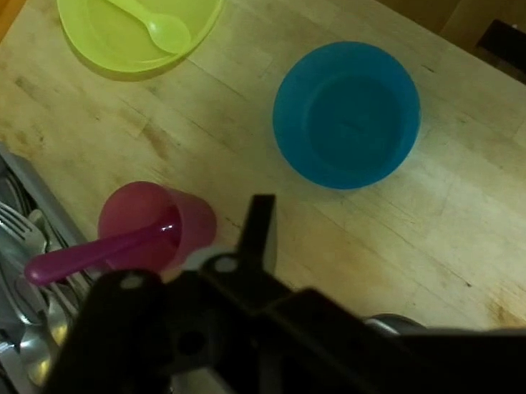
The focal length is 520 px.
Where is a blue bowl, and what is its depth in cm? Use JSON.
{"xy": [347, 115], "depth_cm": 46.3}
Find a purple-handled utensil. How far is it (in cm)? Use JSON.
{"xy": [97, 257], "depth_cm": 40.6}
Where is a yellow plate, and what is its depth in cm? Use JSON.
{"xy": [77, 33], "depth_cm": 53.1}
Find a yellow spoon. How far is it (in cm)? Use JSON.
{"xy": [129, 5], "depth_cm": 52.2}
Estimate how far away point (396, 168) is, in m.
0.450
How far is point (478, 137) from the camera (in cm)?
43.6
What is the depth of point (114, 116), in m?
0.526
